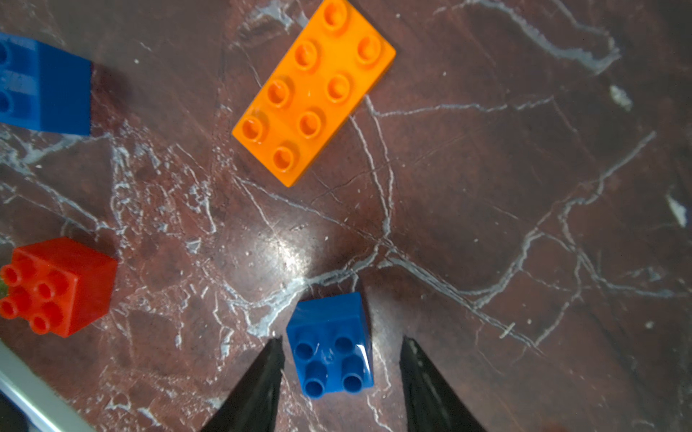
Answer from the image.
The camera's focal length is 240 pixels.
the orange brick at column 340, row 56 distance (gripper tips): 105 millimeters.
fingertip-to-blue lego brick at column 328, row 333 lateral offset: Left 6 millimeters.
